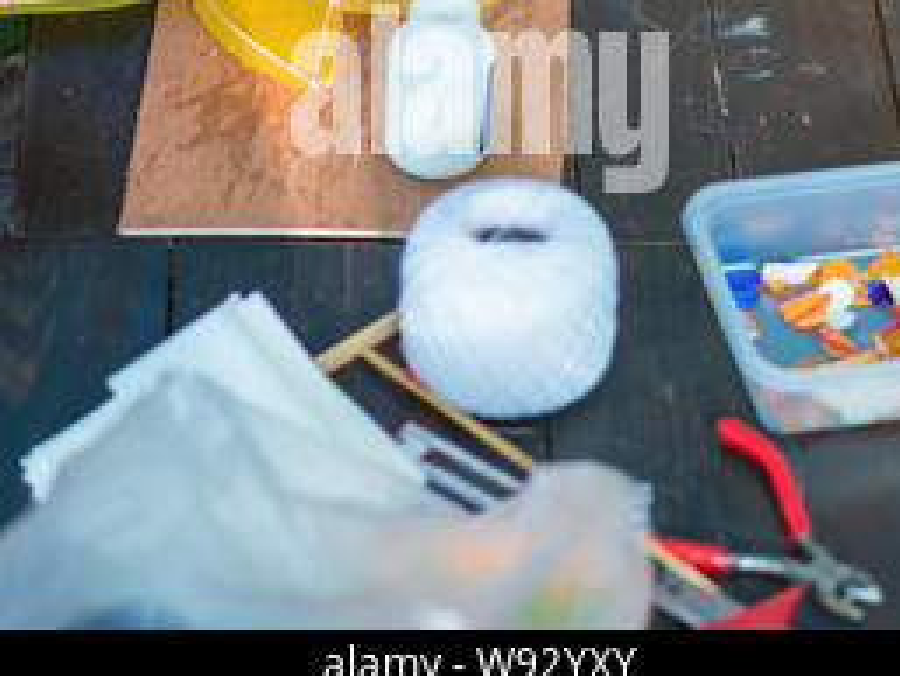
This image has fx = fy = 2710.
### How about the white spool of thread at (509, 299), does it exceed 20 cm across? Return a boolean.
false

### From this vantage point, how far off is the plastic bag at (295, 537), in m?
0.975

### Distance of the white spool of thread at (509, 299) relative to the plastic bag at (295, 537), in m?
0.141

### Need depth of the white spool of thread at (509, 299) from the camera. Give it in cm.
106.1

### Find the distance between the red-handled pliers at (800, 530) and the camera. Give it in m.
1.069

